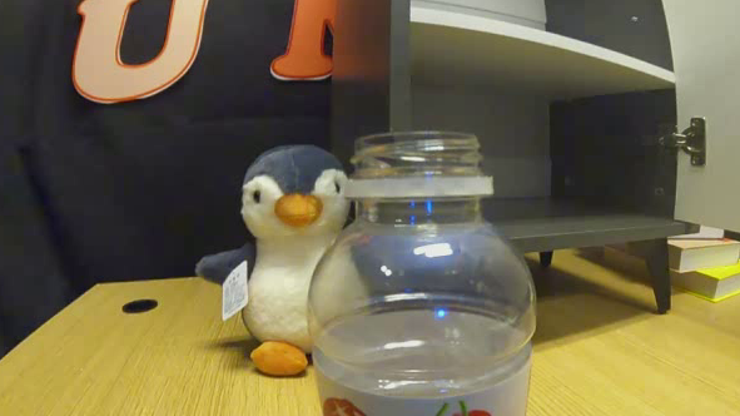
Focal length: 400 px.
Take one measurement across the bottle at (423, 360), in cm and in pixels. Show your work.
Actual size ≈ 5.9 cm
Edges: (314, 360), (531, 360)
Size in pixels = 531 - 314 = 217 px
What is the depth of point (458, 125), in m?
0.551
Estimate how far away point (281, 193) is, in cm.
32.4
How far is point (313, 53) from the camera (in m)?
0.616
